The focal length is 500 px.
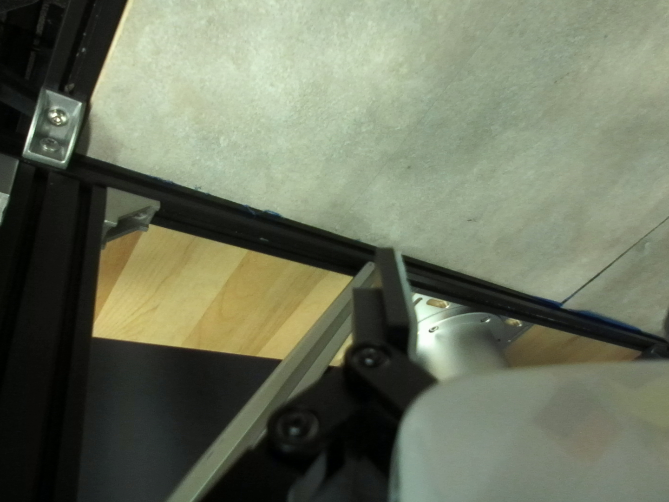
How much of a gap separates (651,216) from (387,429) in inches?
17.63

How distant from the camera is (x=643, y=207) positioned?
438 mm

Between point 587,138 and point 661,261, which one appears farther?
point 661,261

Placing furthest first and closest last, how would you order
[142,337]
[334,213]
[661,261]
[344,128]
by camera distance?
[661,261]
[142,337]
[334,213]
[344,128]

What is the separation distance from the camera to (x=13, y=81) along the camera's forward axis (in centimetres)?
34.1

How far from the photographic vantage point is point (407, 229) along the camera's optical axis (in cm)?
37.2

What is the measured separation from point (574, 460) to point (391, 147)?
0.263 metres

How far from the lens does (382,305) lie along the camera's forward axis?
124 mm

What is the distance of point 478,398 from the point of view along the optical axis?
0.076 m

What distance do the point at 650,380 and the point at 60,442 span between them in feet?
0.530

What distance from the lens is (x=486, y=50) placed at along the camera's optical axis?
0.282 metres

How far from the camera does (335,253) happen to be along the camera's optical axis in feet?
1.115

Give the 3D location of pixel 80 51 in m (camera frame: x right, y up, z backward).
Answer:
(-0.116, 0.091, -0.225)

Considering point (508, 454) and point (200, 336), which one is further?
point (200, 336)

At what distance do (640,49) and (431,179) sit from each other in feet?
0.491

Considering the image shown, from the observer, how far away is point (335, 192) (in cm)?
32.6

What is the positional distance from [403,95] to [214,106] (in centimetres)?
10.8

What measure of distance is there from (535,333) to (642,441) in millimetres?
521

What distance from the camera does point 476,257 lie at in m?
0.424

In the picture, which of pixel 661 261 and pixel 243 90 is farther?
pixel 661 261

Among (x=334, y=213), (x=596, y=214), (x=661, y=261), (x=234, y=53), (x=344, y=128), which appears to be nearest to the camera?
(x=234, y=53)

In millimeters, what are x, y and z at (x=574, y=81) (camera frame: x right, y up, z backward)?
(152, 108, -315)

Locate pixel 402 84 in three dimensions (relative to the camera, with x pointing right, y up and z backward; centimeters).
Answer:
(3.8, 9.5, -28.2)
